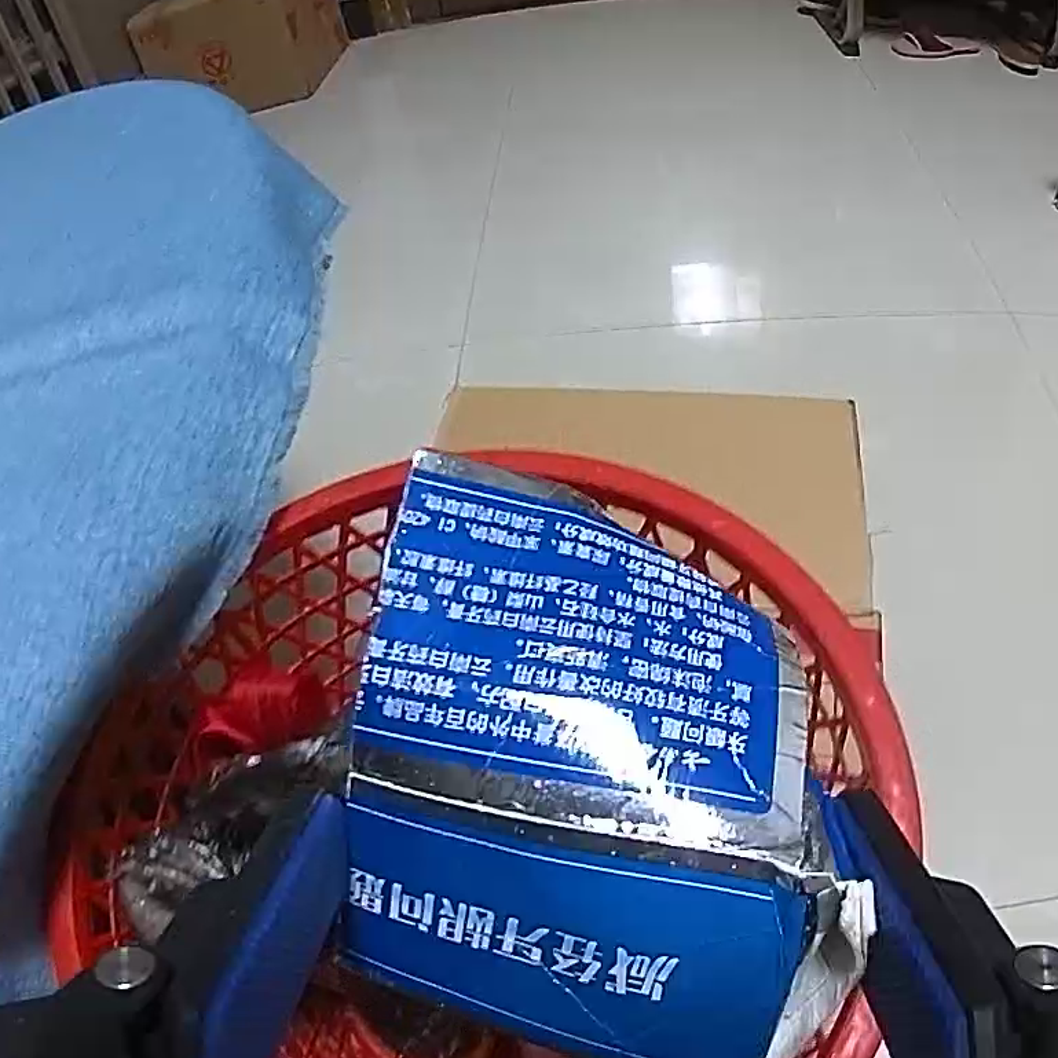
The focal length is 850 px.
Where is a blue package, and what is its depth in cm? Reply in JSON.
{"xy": [585, 835], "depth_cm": 9.9}
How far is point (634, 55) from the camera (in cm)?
180.3
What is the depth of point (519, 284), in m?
1.30
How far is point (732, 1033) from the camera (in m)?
0.09
